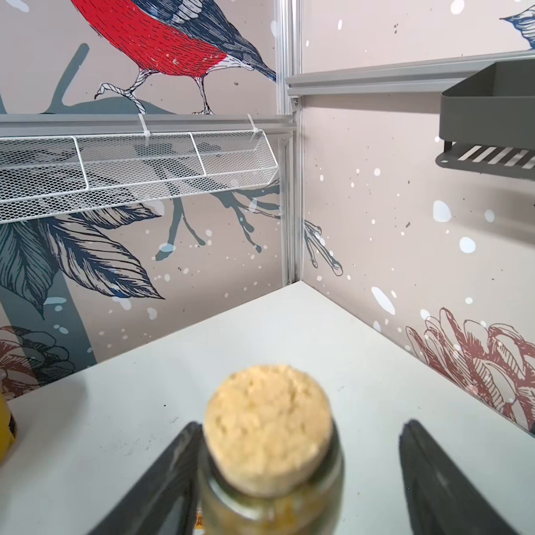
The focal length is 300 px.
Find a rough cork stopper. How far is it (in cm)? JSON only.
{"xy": [268, 418], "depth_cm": 5.3}
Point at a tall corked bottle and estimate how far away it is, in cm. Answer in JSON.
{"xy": [292, 478], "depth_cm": 4.7}
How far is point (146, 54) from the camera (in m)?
0.48
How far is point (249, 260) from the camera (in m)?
0.72
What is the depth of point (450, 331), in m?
0.51
